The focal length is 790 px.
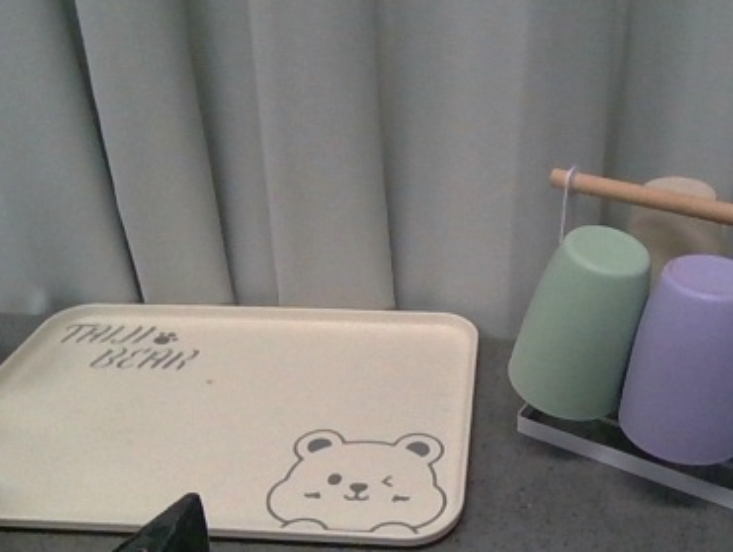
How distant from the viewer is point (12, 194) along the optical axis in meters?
0.707

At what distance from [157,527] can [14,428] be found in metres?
0.572

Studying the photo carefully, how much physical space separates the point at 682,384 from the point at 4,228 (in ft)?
1.980

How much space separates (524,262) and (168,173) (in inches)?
11.65

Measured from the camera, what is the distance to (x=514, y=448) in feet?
1.771

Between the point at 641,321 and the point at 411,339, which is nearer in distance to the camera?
the point at 641,321

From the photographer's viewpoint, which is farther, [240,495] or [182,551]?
[240,495]

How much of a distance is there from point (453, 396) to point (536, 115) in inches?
8.67

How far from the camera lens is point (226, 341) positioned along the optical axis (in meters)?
0.693

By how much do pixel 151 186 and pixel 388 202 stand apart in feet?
0.629

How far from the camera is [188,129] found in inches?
25.60

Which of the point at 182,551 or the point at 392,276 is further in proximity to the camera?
the point at 392,276

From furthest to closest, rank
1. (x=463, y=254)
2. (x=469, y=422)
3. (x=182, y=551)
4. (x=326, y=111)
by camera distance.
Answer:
1. (x=463, y=254)
2. (x=326, y=111)
3. (x=469, y=422)
4. (x=182, y=551)

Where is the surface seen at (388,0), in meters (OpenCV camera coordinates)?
(0.017, -0.200, 0.593)

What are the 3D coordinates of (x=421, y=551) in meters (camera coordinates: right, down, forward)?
(0.033, 0.165, 0.460)

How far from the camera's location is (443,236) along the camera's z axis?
0.665m

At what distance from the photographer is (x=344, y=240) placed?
2.209 ft

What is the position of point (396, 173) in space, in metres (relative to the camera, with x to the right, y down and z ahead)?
(0.025, -0.084, 0.655)

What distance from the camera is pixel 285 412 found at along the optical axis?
23.48 inches

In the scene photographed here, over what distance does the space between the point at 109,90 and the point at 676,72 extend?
1.388 feet

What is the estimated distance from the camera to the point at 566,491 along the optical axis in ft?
1.627

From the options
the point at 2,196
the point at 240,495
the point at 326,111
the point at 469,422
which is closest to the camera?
the point at 240,495

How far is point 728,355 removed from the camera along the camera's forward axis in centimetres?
40.6
